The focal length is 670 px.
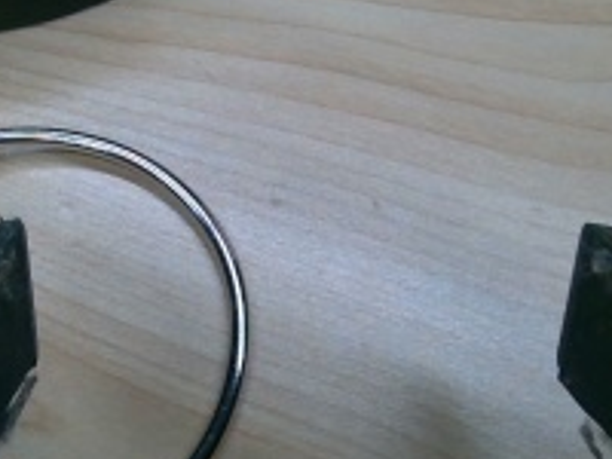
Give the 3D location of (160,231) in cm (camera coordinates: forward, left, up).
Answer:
(13.3, 3.0, 0.0)

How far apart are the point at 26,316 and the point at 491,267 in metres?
0.090

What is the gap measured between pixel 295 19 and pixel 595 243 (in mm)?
97

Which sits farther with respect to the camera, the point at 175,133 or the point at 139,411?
the point at 175,133

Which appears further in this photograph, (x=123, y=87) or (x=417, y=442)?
(x=123, y=87)

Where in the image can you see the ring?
(231, 310)

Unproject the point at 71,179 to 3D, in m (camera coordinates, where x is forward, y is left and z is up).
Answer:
(0.136, 0.049, 0.011)

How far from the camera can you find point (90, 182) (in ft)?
0.446

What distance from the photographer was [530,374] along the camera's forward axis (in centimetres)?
12.9

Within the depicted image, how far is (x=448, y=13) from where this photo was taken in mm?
163

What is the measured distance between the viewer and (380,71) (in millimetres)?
154

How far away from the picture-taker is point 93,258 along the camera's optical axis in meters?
0.129

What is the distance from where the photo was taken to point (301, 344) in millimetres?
127

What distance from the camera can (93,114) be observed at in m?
0.143

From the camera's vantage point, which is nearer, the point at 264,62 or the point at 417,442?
the point at 417,442

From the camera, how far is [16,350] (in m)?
0.085

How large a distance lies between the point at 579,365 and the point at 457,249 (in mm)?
51
